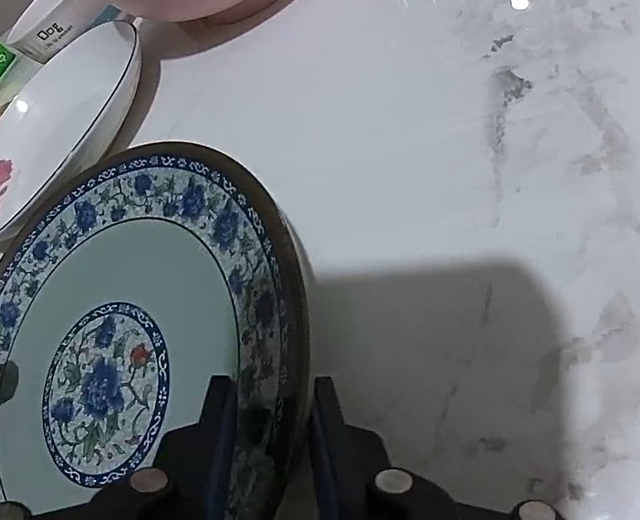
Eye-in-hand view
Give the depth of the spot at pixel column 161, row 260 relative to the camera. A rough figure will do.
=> about 7 inches
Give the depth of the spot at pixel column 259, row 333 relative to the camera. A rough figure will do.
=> about 5 inches
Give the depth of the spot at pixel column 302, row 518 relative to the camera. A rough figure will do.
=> about 5 inches
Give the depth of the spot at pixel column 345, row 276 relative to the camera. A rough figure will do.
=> about 6 inches
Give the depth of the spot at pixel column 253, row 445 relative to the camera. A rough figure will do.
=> about 4 inches
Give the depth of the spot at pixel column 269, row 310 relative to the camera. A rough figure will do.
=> about 5 inches
